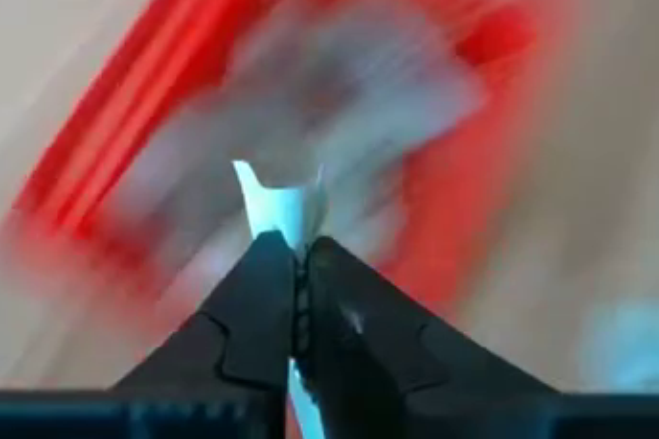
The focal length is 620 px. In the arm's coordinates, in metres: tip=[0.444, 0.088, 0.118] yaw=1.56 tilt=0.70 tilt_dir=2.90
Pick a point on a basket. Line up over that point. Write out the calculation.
Basket: at (280, 98)
Where the gripper would land: (218, 318)
Offset right in the image ≈ 0.018 m
Offset up in the image ≈ 0.074 m
Image right, in the arm's axes = (cos(yaw), sin(yaw)) = (cos(1.56), sin(1.56)) = (0.011, 1.000)
Image up, in the arm's axes = (-sin(yaw), cos(yaw)) = (-1.000, 0.011)
Move = offset right × image right + offset up × image up = 0.018 × (0.011, 1.000) + 0.074 × (-1.000, 0.011) = (-0.074, 0.019) m
Target = tip + move = (0.444, 0.088) + (-0.074, 0.019) = (0.370, 0.107) m
Length of the move = √((-0.074)² + 0.019²) = 0.076 m
Already lined up (within 0.02 m)? 0.076 ≥ 0.02, so no
